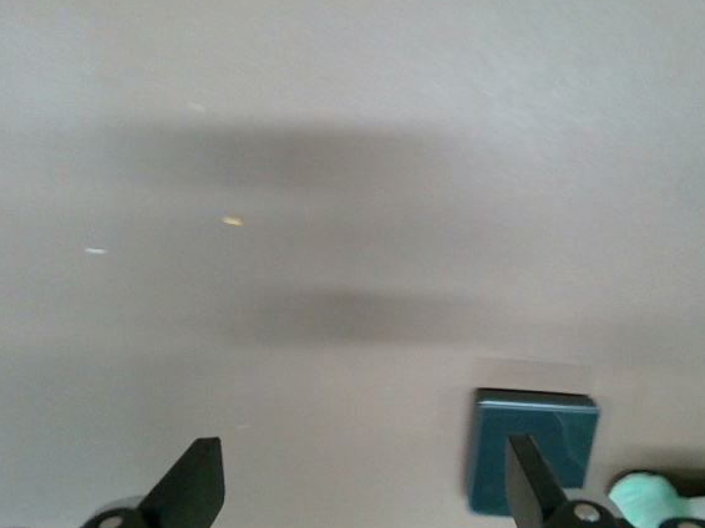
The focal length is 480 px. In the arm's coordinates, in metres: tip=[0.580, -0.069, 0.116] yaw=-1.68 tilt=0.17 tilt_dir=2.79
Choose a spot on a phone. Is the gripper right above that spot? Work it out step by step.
Phone: pixel (566, 443)
Going straight down, the gripper lands at: (384, 313)
Gap right in the picture: about 0.109 m
Gap up in the picture: about -0.079 m
Picture right, in the arm's axes = (cos(yaw), sin(yaw)) = (cos(-1.68), sin(-1.68)) = (-0.109, -0.994)
Picture up, in the arm's axes = (-sin(yaw), cos(yaw)) = (0.994, -0.109)
Move = gap right * picture right + gap up * picture up = 0.109 * (-0.109, -0.994) + (-0.079) * (0.994, -0.109) = (-0.090, -0.100) m
New position = tip + move = (0.580, -0.069) + (-0.090, -0.100) = (0.490, -0.169) m
Length of the move = sqrt((-0.090)^2 + (-0.100)^2) = 0.135 m
Lined up (within 0.02 m)? 0.135 >= 0.02, so no
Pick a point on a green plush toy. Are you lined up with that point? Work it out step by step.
Green plush toy: pixel (647, 501)
Going straight down, the gripper lands at: (384, 313)
Gap right in the picture: about 0.156 m
Gap up in the picture: about -0.109 m
Picture right, in the arm's axes = (cos(yaw), sin(yaw)) = (cos(-1.68), sin(-1.68)) = (-0.109, -0.994)
Picture up, in the arm's axes = (-sin(yaw), cos(yaw)) = (0.994, -0.109)
Move = gap right * picture right + gap up * picture up = 0.156 * (-0.109, -0.994) + (-0.109) * (0.994, -0.109) = (-0.125, -0.143) m
New position = tip + move = (0.580, -0.069) + (-0.125, -0.143) = (0.455, -0.212) m
Length of the move = sqrt((-0.125)^2 + (-0.143)^2) = 0.190 m
Lined up (within 0.02 m)? 0.190 >= 0.02, so no
